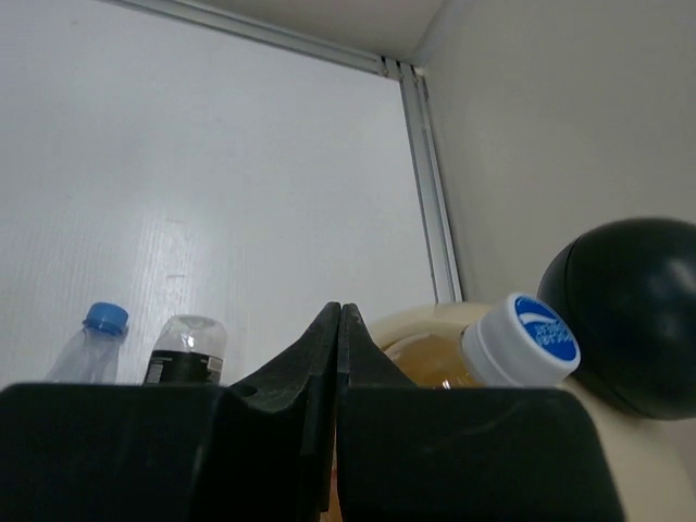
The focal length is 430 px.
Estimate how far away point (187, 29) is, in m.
0.583
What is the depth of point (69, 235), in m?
0.416
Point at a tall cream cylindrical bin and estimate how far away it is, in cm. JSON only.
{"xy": [654, 484], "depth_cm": 14.6}
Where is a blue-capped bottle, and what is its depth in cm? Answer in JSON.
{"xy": [520, 345], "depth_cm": 12.5}
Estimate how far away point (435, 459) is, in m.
0.030
